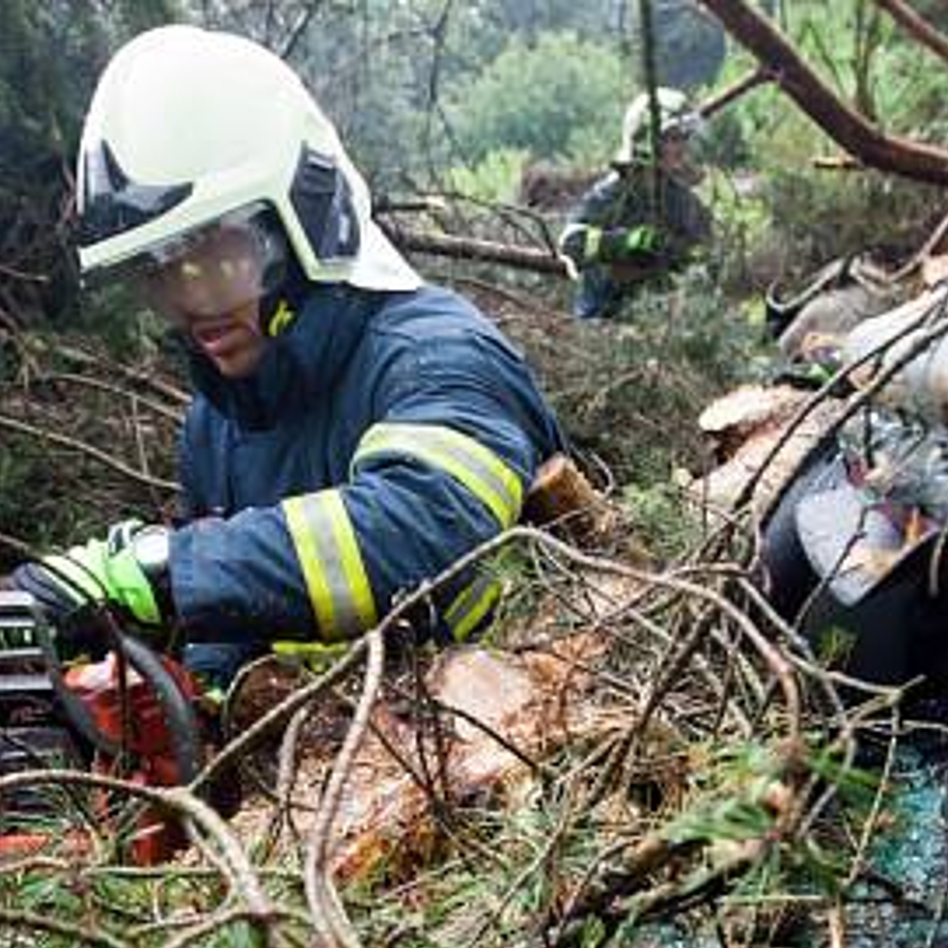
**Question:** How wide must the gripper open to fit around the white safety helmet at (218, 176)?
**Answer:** 0.27m

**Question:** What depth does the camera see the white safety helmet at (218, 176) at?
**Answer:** 1.43m

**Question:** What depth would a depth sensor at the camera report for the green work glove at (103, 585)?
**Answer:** 1.34m

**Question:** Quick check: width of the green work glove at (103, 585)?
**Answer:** 0.13m

